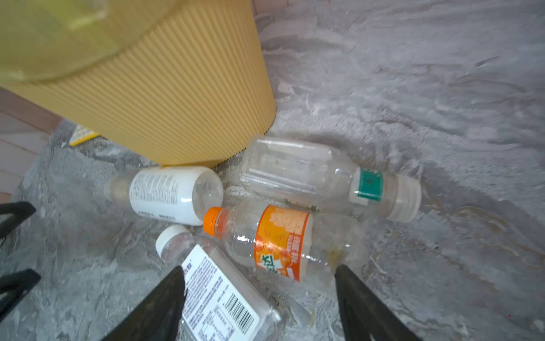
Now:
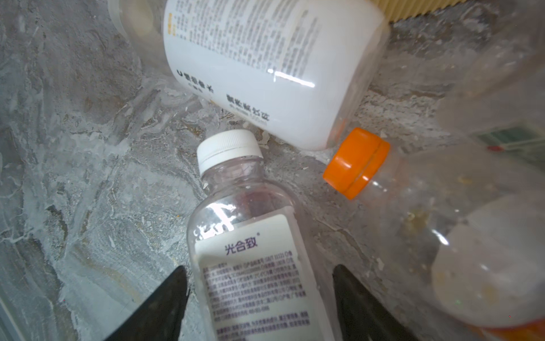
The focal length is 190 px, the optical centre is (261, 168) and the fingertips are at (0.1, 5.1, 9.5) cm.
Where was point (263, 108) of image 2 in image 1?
[172, 215]
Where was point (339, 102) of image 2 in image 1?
[193, 204]
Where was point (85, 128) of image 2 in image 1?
[87, 263]
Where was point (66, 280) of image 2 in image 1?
out of view
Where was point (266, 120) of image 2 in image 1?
[175, 219]
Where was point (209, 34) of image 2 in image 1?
[146, 195]
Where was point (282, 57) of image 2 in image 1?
[170, 197]
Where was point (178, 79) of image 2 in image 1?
[139, 214]
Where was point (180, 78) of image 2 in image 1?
[139, 214]
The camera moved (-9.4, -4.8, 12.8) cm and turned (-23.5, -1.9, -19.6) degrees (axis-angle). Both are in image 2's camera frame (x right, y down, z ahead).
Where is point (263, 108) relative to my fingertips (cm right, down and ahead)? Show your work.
Same point in image 1: (172, 215)
Lens distortion: small
Corrected for the turn = (172, 215) rotated by (23.5, 1.9, 19.6) degrees = (181, 106)
Shift in x = 181 - 263 = -82 px
Pixels from centre = 181 - 261 = -80 px
Depth = (focal length * move right - pixels from centre * move ahead) / shift = (190 * (-9.4) - (-80) * 12.8) / (-82) = (-1786 - (-1024)) / (-82) = -762 / (-82) = 9.3 cm
Right of the camera: about 0.1 cm
Down from the camera: about -2.7 cm
Offset = (right, down, depth) - fingertips = (0.1, -2.7, 9.3) - (0.1, 5.1, 9.5) = (0.0, -7.8, -0.2) cm
Between the fingers? no
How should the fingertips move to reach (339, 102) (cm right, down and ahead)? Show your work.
Same point in image 1: (193, 204)
Lens distortion: small
Corrected for the turn = (193, 204) rotated by (23.5, 1.9, 19.6) degrees = (203, 102)
Shift in x = 203 - 339 = -136 px
Pixels from centre = 203 - 261 = -58 px
Depth = (focal length * move right - pixels from centre * move ahead) / shift = (190 * (-9.4) - (-58) * 12.8) / (-136) = (-1786 - (-742.4)) / (-136) = -1043.6 / (-136) = 7.7 cm
Right of the camera: about 3.2 cm
Down from the camera: about -2.5 cm
Offset = (right, down, depth) - fingertips = (3.2, -2.5, 7.7) - (0.1, 5.1, 9.5) = (3.1, -7.6, -1.8) cm
Between the fingers? no
